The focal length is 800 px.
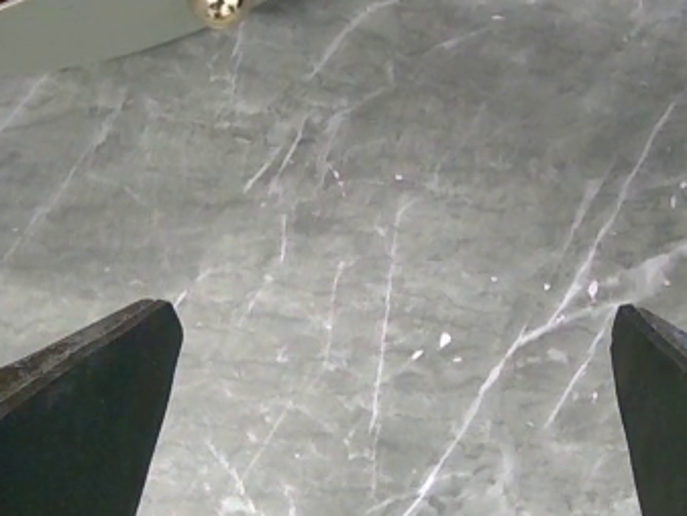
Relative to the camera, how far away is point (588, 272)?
0.335 metres

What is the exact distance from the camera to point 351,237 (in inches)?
13.48

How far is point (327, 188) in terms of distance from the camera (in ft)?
1.131

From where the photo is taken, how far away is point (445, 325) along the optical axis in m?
0.337

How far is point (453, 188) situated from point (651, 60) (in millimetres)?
106

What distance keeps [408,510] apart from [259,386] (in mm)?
80

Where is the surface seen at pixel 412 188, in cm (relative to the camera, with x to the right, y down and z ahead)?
(3.0, -3.0, 34.2)

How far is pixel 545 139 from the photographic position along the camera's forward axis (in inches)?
13.41

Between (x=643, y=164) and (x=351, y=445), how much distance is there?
0.174m

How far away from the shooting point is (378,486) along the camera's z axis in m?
0.334

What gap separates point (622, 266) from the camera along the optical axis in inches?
13.17

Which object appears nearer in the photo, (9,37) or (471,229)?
(9,37)

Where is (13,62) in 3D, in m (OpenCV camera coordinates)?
(-0.119, -0.071, 0.298)

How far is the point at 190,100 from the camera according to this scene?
0.351m

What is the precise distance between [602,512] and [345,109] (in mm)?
203

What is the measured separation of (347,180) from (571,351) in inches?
4.74

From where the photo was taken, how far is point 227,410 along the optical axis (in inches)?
13.41

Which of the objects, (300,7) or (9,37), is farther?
(300,7)

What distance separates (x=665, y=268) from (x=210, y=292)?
19.5 cm

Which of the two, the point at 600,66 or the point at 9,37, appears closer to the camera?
the point at 9,37

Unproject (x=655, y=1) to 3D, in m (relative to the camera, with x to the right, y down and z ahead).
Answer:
(0.140, -0.116, 0.342)
